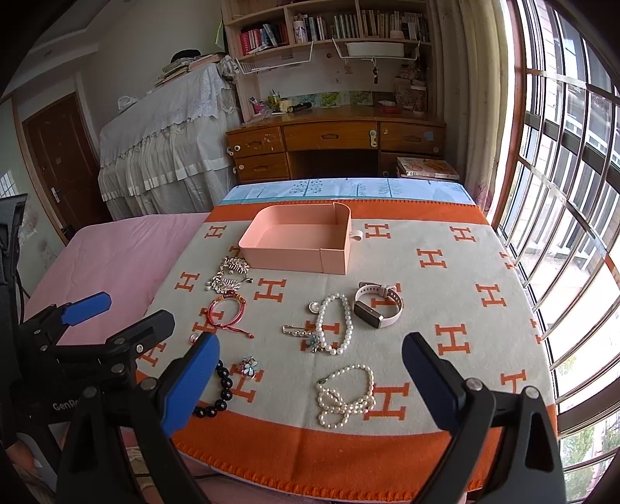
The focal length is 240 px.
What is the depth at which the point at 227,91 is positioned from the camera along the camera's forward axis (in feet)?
3.740

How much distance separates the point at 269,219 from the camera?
0.466 m

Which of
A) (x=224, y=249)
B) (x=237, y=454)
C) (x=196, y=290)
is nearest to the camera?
(x=237, y=454)

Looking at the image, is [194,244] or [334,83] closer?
[194,244]

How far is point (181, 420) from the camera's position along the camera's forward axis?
0.066 metres

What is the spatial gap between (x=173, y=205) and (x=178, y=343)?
1481 millimetres

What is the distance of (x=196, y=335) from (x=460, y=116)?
1199mm

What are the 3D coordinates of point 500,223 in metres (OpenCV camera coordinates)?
(0.898, -0.205, 0.848)

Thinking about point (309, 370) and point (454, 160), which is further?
point (454, 160)

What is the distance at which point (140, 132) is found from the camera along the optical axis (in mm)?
1211

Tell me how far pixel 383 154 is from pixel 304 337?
108.6 centimetres

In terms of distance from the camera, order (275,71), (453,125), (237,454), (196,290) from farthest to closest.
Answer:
1. (275,71)
2. (453,125)
3. (196,290)
4. (237,454)

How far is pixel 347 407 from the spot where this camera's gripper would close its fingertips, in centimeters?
15.0

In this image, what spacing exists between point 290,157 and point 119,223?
105.6 cm

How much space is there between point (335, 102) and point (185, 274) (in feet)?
5.051

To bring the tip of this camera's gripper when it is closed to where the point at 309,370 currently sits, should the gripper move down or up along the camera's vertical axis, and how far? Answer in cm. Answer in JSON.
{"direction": "down", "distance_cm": 8.6}

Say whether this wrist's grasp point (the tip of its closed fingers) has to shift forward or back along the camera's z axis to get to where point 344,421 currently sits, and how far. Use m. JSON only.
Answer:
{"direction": "forward", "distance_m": 0.084}

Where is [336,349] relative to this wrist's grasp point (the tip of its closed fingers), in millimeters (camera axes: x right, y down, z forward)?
(30, 64, 149)

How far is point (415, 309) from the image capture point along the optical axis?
29.9 cm

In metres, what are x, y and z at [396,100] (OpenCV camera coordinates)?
(0.546, -1.057, 1.166)

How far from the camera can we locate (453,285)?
1.033 feet

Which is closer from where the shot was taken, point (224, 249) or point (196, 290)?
point (196, 290)

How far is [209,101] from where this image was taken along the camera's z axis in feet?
3.531

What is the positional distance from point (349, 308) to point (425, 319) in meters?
0.106

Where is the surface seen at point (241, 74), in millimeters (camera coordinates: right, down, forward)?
(-428, -1200, 1070)

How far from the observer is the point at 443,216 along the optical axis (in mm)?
436

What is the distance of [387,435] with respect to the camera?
193 millimetres
